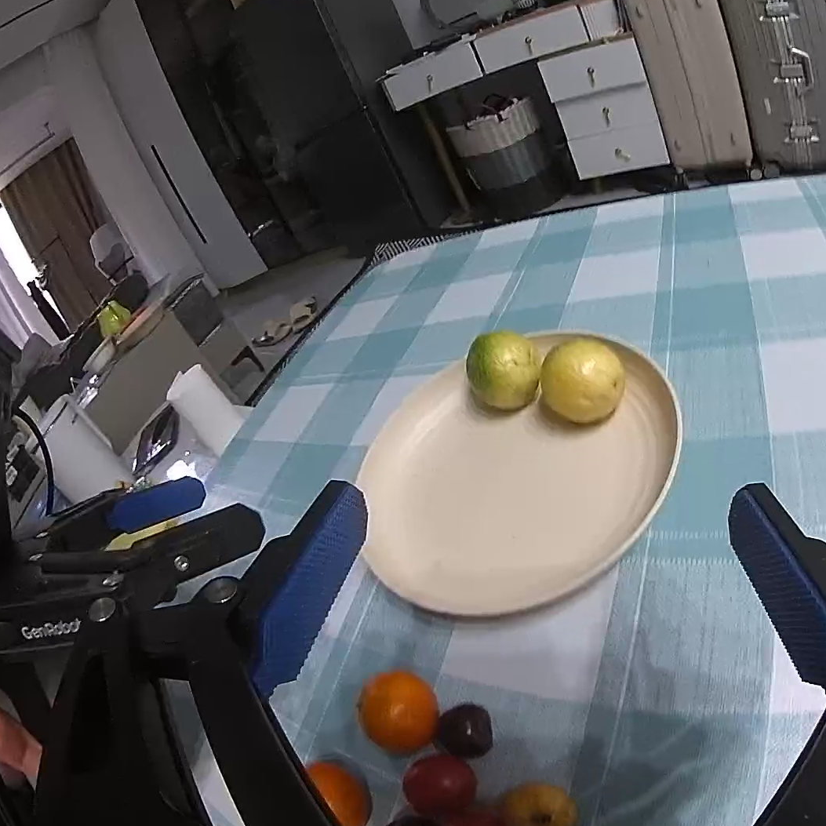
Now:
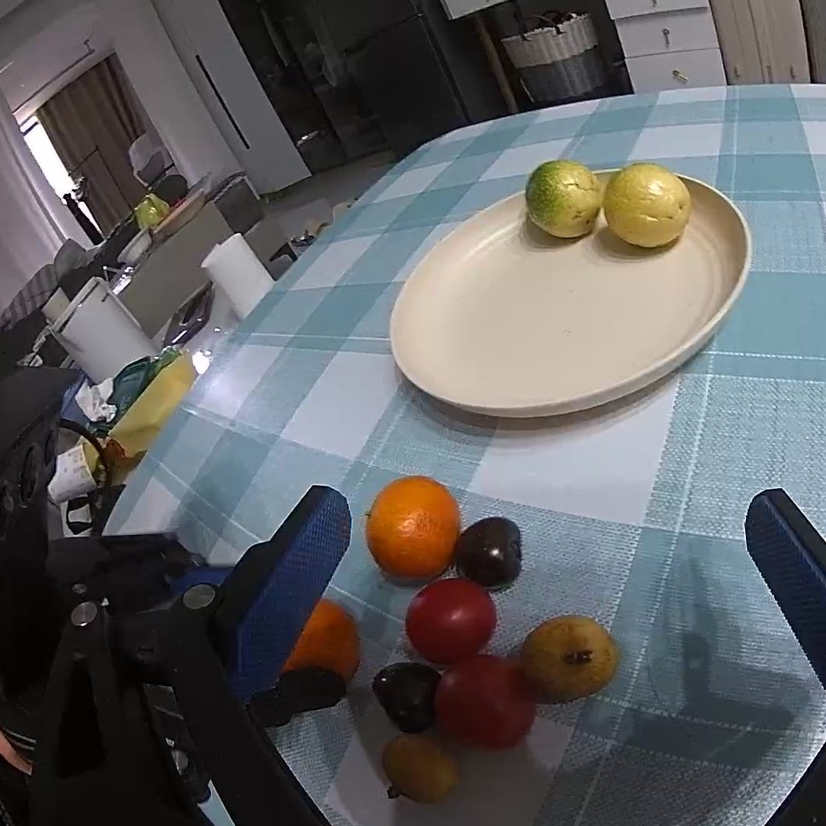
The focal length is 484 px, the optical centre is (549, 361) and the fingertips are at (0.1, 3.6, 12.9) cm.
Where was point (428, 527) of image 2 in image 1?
[411, 711]
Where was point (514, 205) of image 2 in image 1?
[458, 373]
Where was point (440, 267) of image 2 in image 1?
[393, 441]
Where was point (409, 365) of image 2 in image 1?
[372, 553]
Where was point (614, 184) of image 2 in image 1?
[549, 365]
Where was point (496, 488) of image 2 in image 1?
[463, 672]
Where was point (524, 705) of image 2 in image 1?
out of view
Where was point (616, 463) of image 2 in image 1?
[566, 649]
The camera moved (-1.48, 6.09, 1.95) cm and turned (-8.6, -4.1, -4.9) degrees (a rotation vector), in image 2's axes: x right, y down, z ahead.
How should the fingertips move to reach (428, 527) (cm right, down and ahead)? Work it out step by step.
Same point in image 1: (411, 711)
Lens distortion: too large to triangulate
Depth by eye ≈ 16.5 cm
Right of the camera ≈ -4.4 cm
Down from the camera ≈ 6.0 cm
Offset = (right, down, depth) - fingertips = (-4.4, 6.0, 16.5) - (0.1, 3.6, 12.9) = (-4.5, 2.4, 3.6) cm
Is that point where the fingertips would close? no
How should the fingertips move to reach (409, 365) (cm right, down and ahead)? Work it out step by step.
Same point in image 1: (372, 553)
Lens distortion: too large to triangulate
Depth by eye ≈ 23.7 cm
Right of the camera ≈ -7.1 cm
Down from the camera ≈ 0.2 cm
Offset = (right, down, depth) - fingertips = (-7.1, 0.2, 23.7) - (0.1, 3.6, 12.9) = (-7.2, -3.4, 10.8) cm
Is that point where the fingertips would close? no
